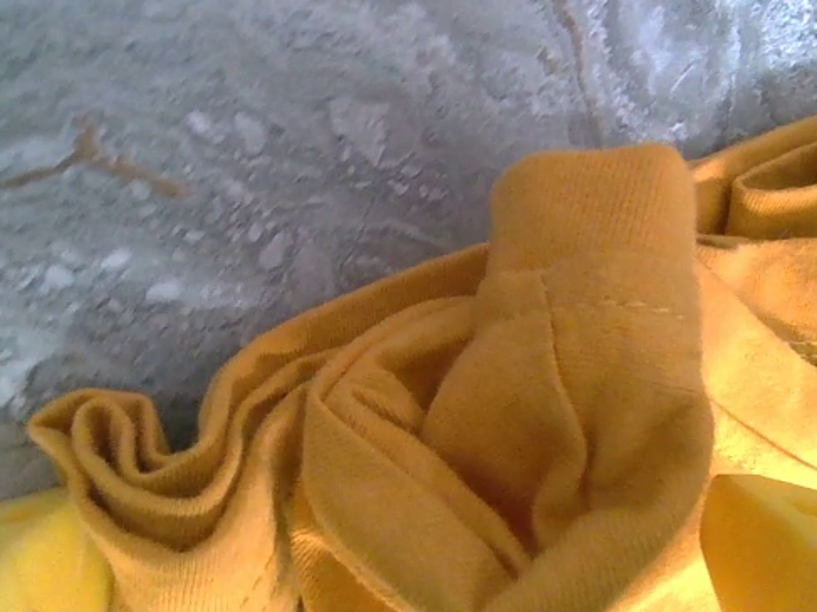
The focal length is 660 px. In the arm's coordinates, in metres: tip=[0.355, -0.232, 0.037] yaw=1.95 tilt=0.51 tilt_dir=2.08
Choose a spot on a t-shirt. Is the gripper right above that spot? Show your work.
T-shirt: pixel (556, 418)
Going straight down, the gripper lands at: (405, 515)
Offset right in the image ≈ 0.016 m
Offset up in the image ≈ 0.017 m
Image right, in the arm's axes = (cos(yaw), sin(yaw)) = (cos(1.95), sin(1.95)) = (-0.370, 0.929)
Image up, in the arm's axes = (-sin(yaw), cos(yaw)) = (-0.929, -0.370)
Move = offset right × image right + offset up × image up = 0.016 × (-0.370, 0.929) + 0.017 × (-0.929, -0.370) = (-0.022, 0.009) m
Goal = tip + move = (0.355, -0.232) + (-0.022, 0.009) = (0.333, -0.223) m
Length of the move = √((-0.022)² + 0.009²) = 0.024 m
Lined up (within 0.02 m)? 0.024 ≥ 0.02, so no
